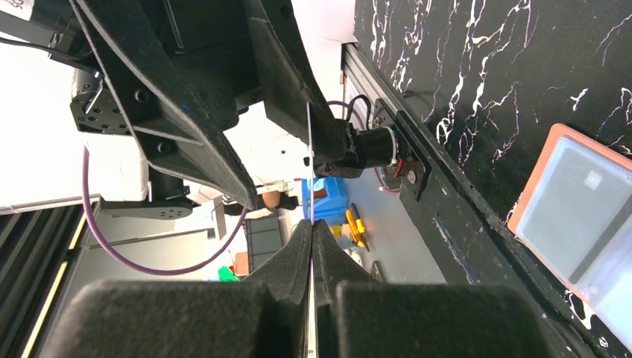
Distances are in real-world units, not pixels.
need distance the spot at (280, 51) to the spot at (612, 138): About 208 mm.
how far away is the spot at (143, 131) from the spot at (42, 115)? About 666 mm.
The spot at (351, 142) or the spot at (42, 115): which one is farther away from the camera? The spot at (42, 115).
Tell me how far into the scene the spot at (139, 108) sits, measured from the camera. About 158 mm.
